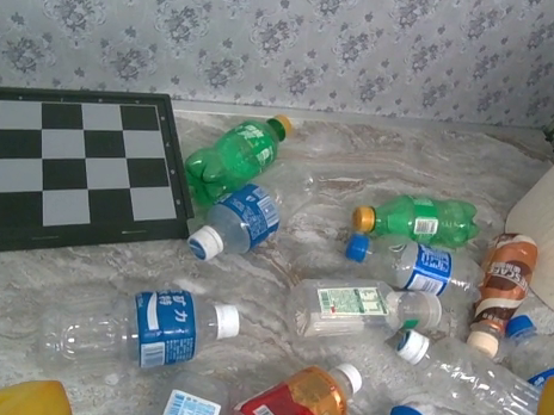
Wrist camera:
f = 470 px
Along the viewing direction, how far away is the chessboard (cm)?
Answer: 45.6 cm
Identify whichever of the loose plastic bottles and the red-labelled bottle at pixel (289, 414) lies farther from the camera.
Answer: The loose plastic bottles
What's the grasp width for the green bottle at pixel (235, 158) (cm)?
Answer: 6.1 cm
